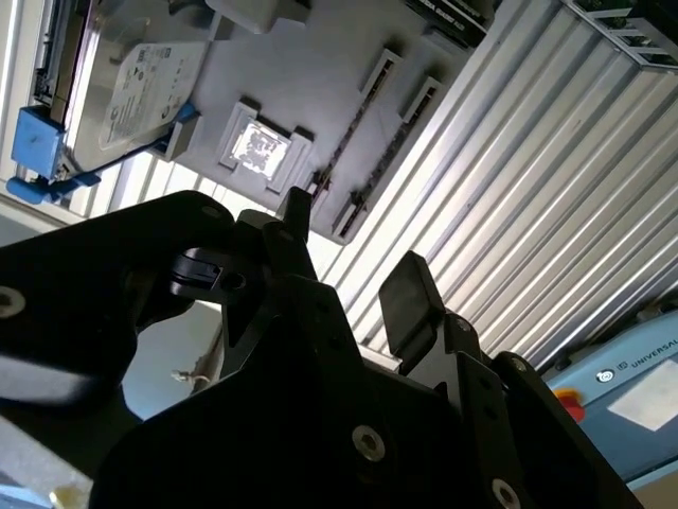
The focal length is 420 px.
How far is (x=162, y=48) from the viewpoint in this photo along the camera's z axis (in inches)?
9.25

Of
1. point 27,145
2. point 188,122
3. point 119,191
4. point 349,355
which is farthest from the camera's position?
point 119,191

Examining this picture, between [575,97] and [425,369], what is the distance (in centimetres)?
30.3

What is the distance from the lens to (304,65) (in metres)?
0.310

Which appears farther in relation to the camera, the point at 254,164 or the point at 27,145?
the point at 254,164

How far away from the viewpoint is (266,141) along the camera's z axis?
1.072ft

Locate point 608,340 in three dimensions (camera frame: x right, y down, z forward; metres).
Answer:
(0.281, 0.090, 0.431)

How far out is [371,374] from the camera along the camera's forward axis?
87 millimetres

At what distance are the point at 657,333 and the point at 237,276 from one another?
0.421 m

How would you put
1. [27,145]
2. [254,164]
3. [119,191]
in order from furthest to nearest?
[119,191], [254,164], [27,145]

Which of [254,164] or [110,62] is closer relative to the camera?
[110,62]

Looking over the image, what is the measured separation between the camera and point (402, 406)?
0.084 m

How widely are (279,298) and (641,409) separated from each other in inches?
19.49

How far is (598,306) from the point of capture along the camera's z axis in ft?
1.351

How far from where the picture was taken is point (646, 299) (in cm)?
40.6

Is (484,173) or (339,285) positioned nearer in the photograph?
(484,173)

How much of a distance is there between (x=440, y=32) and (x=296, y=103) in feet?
0.380

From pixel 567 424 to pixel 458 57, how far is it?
278 millimetres

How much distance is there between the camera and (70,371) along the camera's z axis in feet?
0.208

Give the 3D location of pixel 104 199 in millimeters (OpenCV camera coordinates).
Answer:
(-210, -48, 374)

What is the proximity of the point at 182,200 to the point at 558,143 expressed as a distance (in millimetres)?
326

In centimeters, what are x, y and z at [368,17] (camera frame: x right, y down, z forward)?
(2.1, -16.7, 29.4)

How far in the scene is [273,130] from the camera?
12.88 inches
